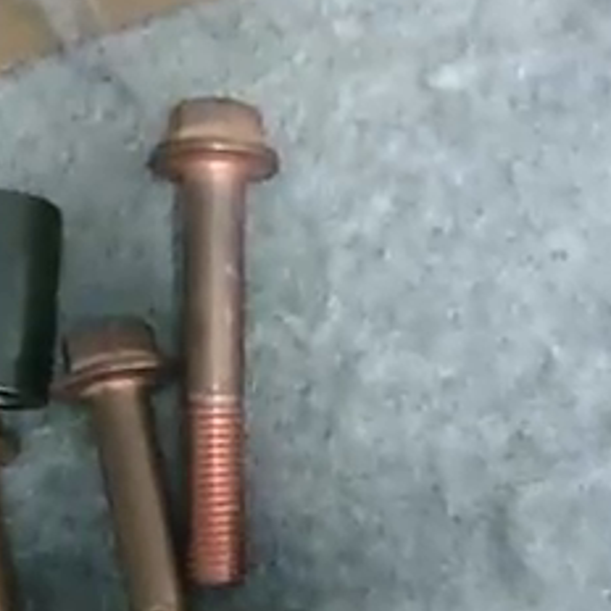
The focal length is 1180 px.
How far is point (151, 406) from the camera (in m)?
0.191
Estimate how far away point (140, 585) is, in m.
0.183
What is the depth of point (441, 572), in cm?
17.4
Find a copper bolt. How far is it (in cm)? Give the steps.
Position in the image: (212, 154)
Opposite edges: (214, 98), (214, 583)
Span in pixels = 583 - 98 = 485 px
True span ≈ 7.4 cm
Depth = focal length · true span / span in pixels = 1180 · 7.4 / 485 = 18.0 cm
